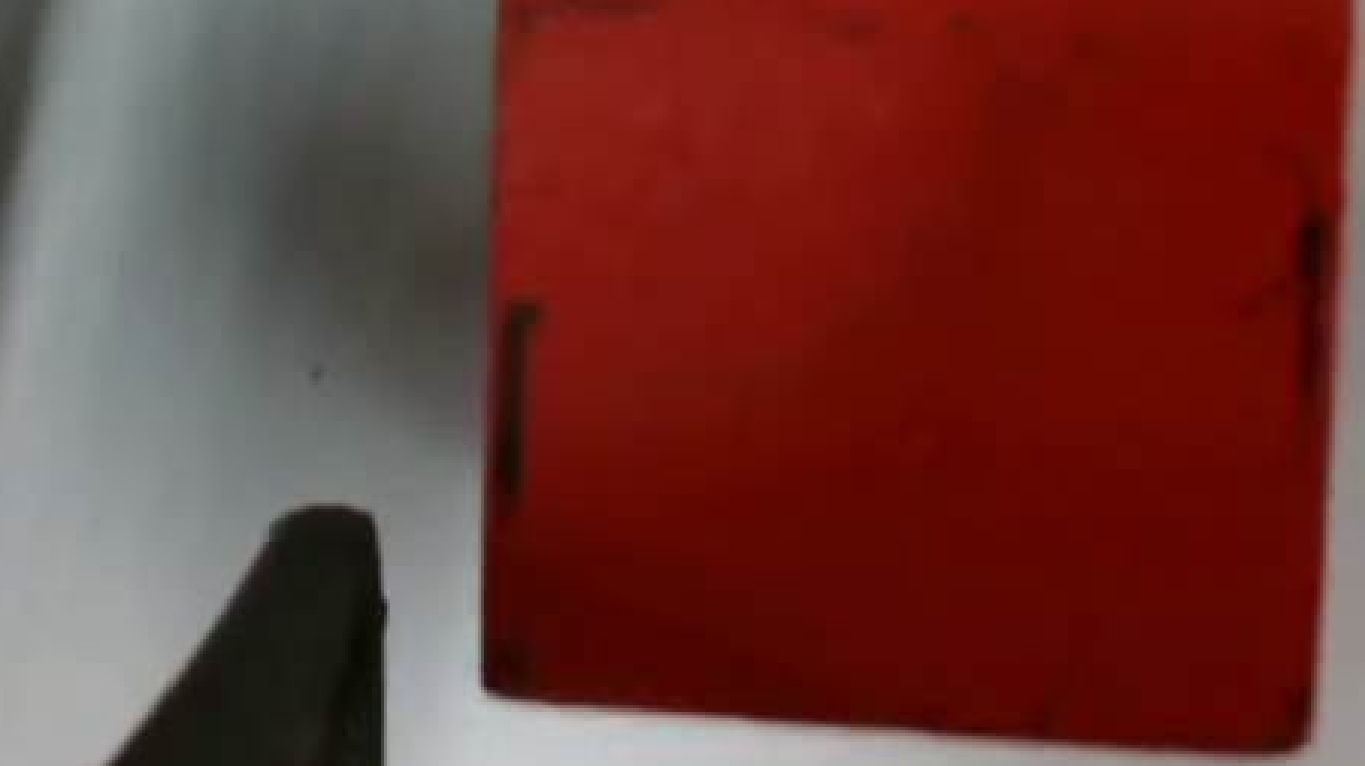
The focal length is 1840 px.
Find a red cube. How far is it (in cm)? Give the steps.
Location: (918, 325)
Endpoints: (491, 306), (1331, 344)
Size in pixels = √((1331 − 491)² + (344 − 306)²) = 841 px
True size ≈ 4.9 cm
Depth = focal length × true size / size in pixels = 1840 × 4.9 / 841 = 10.7 cm
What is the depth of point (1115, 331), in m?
0.109
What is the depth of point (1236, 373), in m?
0.108
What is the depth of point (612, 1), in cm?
11.3
